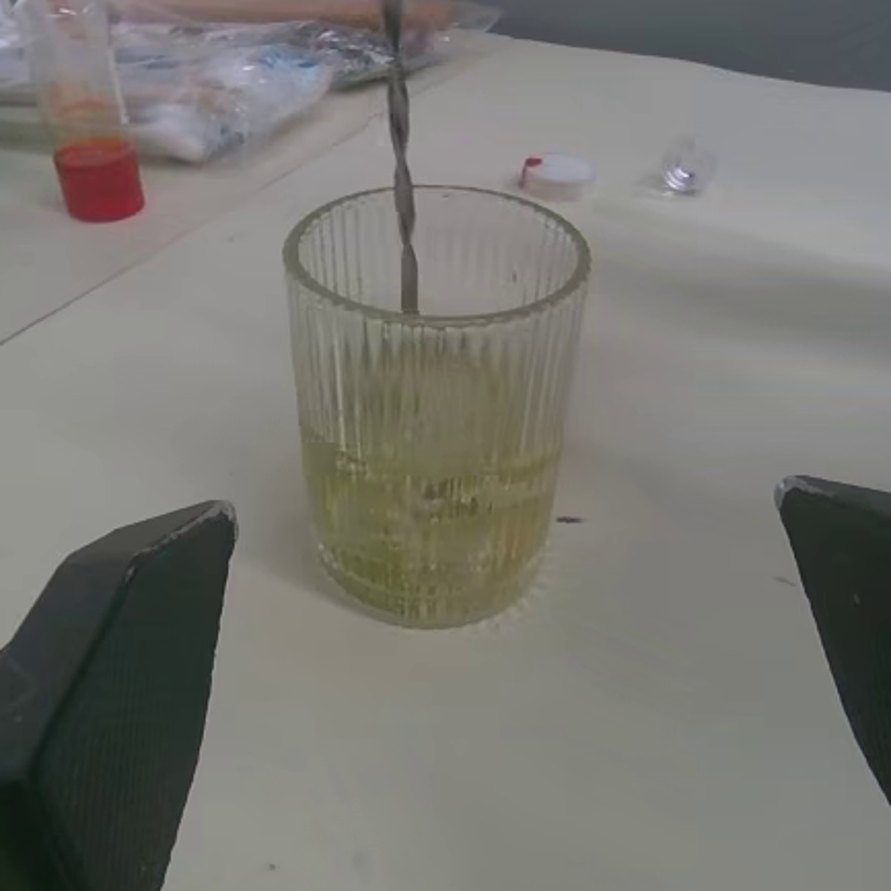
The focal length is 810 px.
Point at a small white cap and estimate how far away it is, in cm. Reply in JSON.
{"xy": [550, 175], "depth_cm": 41.6}
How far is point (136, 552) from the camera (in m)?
0.075
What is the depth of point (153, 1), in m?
0.605
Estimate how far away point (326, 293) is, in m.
0.163
